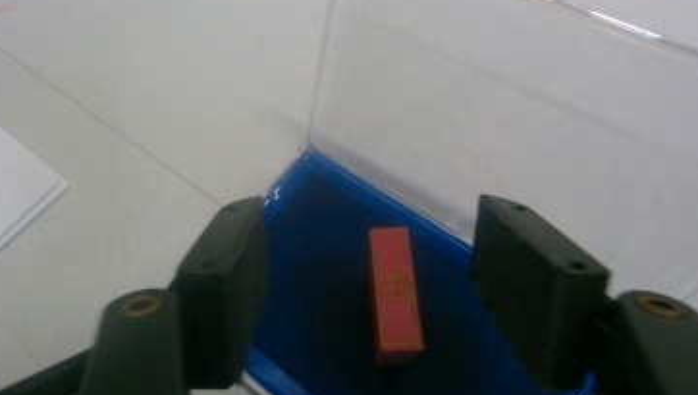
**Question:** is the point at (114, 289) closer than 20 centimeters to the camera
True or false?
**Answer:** True

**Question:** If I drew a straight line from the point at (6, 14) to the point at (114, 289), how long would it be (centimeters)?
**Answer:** 20.7 centimeters

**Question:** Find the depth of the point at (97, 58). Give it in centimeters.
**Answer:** 22.9 centimeters

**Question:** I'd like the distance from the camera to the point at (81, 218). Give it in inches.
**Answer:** 7.2 inches

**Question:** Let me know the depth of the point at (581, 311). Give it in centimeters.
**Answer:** 7.0 centimeters

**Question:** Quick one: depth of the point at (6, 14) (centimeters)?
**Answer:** 25.0 centimeters

